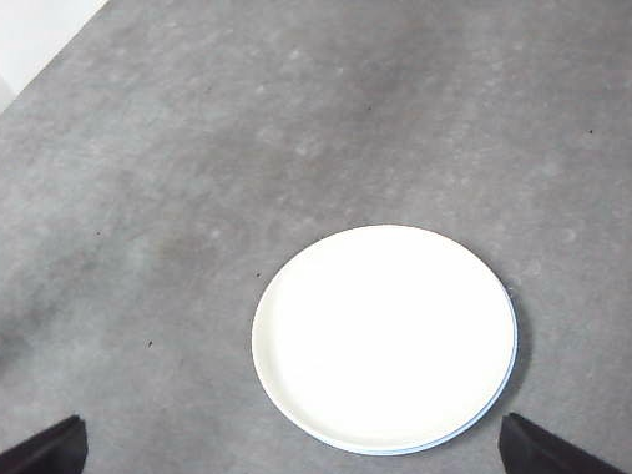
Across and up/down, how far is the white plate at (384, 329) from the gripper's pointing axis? right: 7.6 cm / down: 12.1 cm
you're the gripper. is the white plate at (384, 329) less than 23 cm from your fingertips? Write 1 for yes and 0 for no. 0
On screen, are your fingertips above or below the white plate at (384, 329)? below
